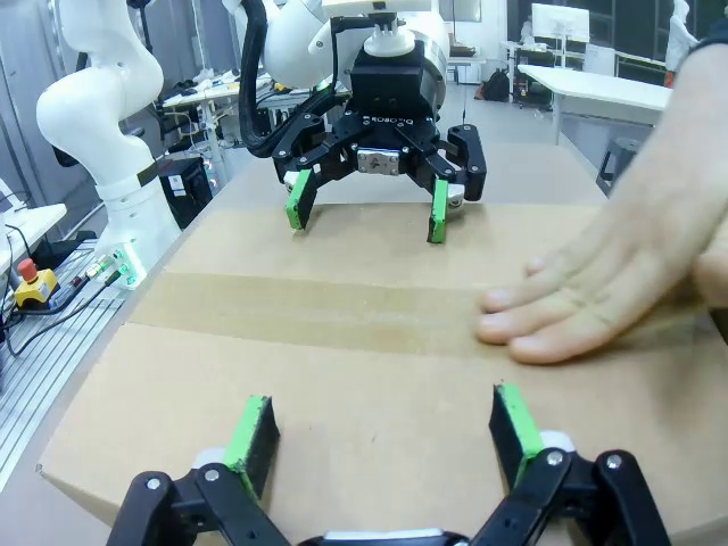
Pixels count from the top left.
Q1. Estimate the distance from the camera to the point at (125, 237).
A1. 62.4 cm

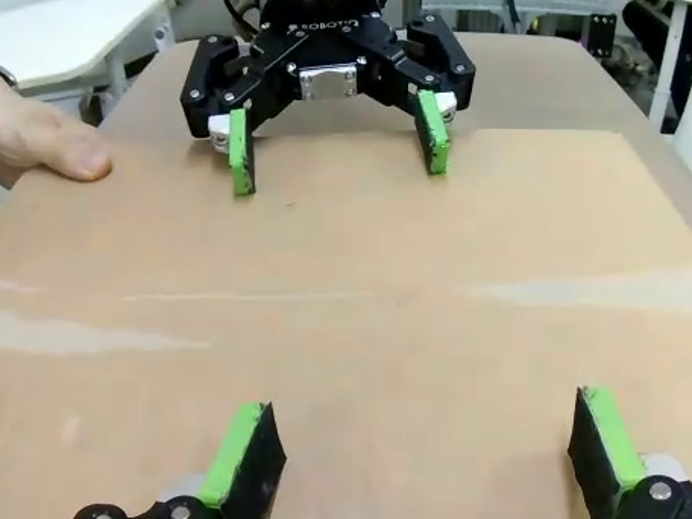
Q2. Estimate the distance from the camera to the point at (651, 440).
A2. 14.4 cm

